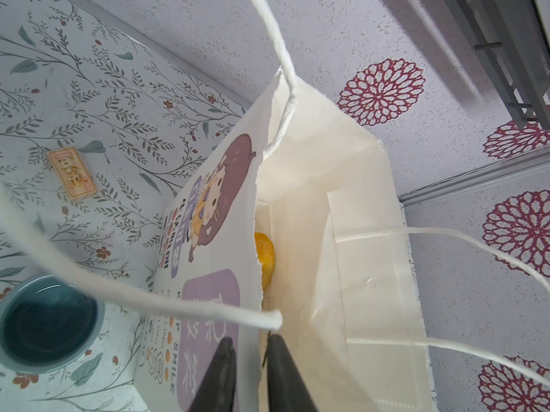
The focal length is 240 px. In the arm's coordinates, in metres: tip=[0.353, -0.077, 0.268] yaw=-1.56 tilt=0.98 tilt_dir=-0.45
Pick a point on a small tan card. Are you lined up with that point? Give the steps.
Small tan card: pixel (65, 159)
Spot straight below the gripper: (207, 341)
Gap right in the image: about -0.105 m
Gap up in the image: about 0.176 m
Image right, in the arm's axes = (cos(yaw), sin(yaw)) = (cos(-1.56), sin(-1.56)) = (0.011, -1.000)
Image up, in the arm's axes = (-sin(yaw), cos(yaw)) = (1.000, 0.011)
Move = gap right * image right + gap up * image up = -0.105 * (0.011, -1.000) + 0.176 * (1.000, 0.011) = (0.175, 0.107) m
Goal = tip + move = (0.353, -0.077) + (0.175, 0.107) = (0.528, 0.030) m
Distance to move = sqrt(0.175^2 + 0.107^2) = 0.205 m
Lined up (within 0.02 m)? 0.205 >= 0.02, so no
